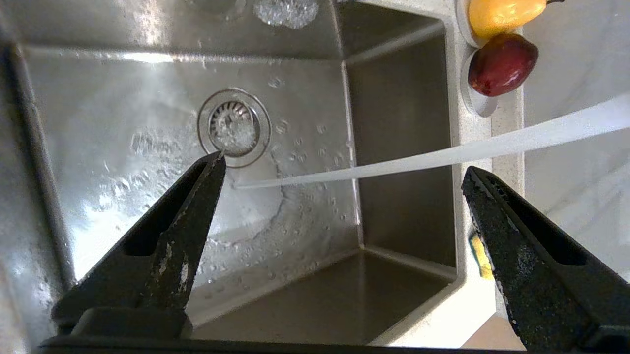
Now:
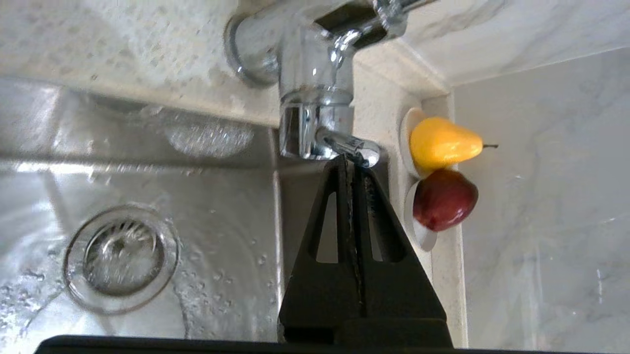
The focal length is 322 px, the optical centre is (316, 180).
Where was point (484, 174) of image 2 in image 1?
[548, 34]
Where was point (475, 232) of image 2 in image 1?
[537, 97]
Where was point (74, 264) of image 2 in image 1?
[203, 131]
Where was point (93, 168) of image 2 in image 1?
[204, 59]
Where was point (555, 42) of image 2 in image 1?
out of view
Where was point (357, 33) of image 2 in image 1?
out of view
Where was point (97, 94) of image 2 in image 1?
out of view
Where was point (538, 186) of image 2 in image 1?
[611, 37]
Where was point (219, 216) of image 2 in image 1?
[298, 100]
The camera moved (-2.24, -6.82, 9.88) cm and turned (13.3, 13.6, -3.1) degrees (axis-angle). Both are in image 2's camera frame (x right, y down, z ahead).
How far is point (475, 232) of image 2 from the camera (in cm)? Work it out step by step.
In image 1: (537, 97)
Lens distortion: small
With the camera's turn undone = (537, 97) rotated by (-13.3, -13.6, 3.1) degrees = (436, 187)
Shift in y = 187 - 232 = -45 px
Pixels from centre = 187 - 180 = 7 px
Depth = (focal length × move down - pixels from centre × move ahead) / shift = (322 × (-6.82) - 7 × 9.88) / (-45) = (-2196.04 - 69.16) / (-45) = -2265.2 / (-45) = 50.3 cm
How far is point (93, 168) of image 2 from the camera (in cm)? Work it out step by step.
In image 1: (204, 59)
Lens distortion: small
With the camera's turn undone = (204, 59) rotated by (-13.3, -13.6, 3.1) degrees = (125, 122)
Shift in y = 122 - 168 = -46 px
Pixels from centre = 122 - 180 = -58 px
Depth = (focal length × move down - pixels from centre × move ahead) / shift = (322 × (-6.82) - (-58) × 9.88) / (-46) = (-2196.04 - (-573.04)) / (-46) = -1623 / (-46) = 35.3 cm
